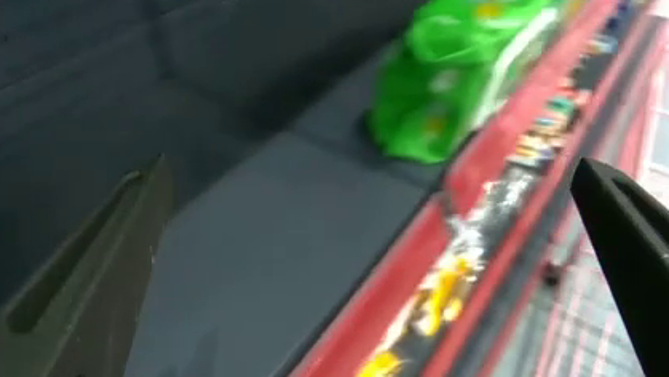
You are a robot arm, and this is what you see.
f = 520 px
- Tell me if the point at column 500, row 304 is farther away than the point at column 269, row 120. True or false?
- True.
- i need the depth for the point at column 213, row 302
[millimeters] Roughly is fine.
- 332mm.
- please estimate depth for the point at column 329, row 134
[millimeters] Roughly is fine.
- 448mm.
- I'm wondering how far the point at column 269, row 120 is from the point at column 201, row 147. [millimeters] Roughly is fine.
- 64mm.
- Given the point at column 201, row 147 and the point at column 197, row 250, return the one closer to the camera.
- The point at column 197, row 250.
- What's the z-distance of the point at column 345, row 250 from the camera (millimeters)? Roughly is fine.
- 350mm.
